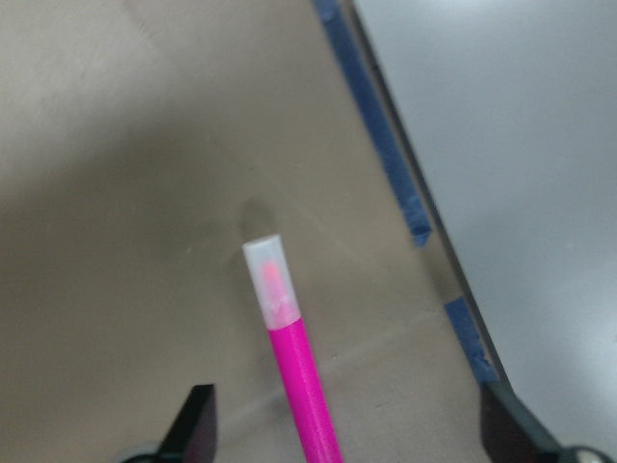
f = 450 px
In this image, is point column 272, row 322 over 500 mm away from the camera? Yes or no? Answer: No.
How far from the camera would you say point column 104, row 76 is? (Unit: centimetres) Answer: ~17.2 cm.
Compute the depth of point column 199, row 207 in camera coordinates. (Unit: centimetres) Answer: ~18.3 cm.
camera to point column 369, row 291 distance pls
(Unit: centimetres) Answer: ~19.7 cm.
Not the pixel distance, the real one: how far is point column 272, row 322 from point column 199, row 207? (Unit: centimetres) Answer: ~5.6 cm.
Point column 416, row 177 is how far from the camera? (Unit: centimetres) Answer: ~19.2 cm.
